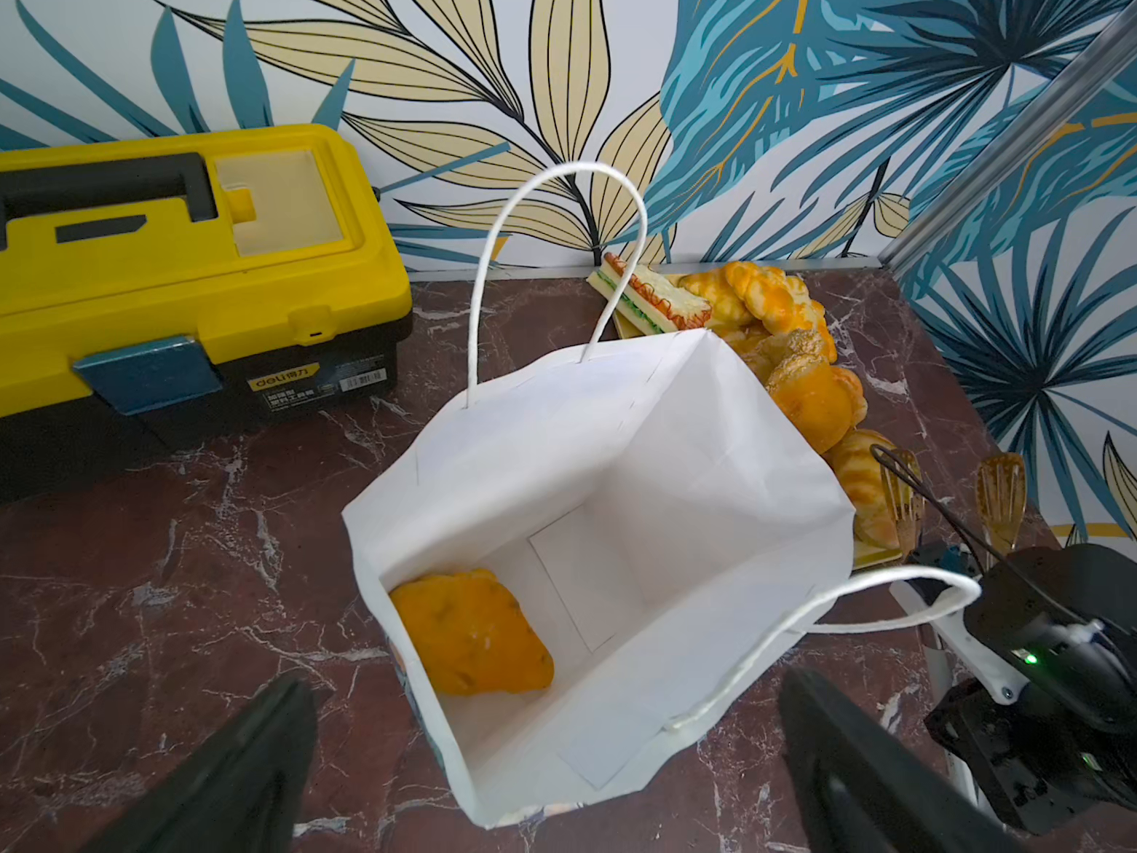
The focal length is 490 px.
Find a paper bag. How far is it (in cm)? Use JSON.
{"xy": [622, 478], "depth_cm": 40.2}
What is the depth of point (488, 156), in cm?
50.3
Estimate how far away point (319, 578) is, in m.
0.416
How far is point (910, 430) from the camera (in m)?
0.641
